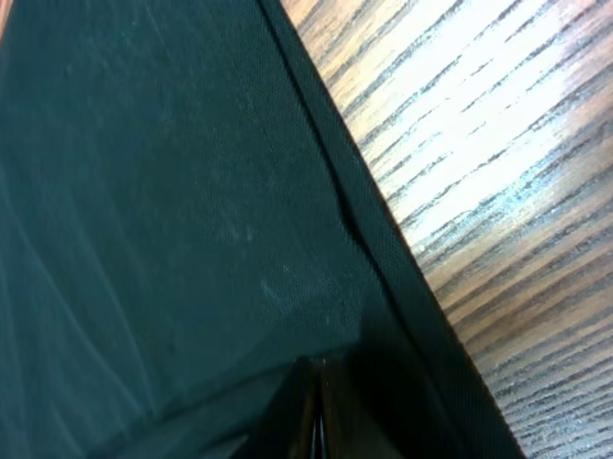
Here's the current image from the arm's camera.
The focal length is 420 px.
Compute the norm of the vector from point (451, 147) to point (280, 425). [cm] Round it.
Roughly 7cm.
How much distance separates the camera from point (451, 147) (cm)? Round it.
Somewhere near 10cm.
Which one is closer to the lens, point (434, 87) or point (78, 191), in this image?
Pretty sure it's point (434, 87).
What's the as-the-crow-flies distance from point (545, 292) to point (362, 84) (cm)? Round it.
Somewhere around 7cm.
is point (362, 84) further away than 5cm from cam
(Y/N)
Y
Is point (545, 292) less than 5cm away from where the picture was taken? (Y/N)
N
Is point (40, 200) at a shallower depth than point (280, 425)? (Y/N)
N
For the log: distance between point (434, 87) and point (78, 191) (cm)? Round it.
It's about 16cm.
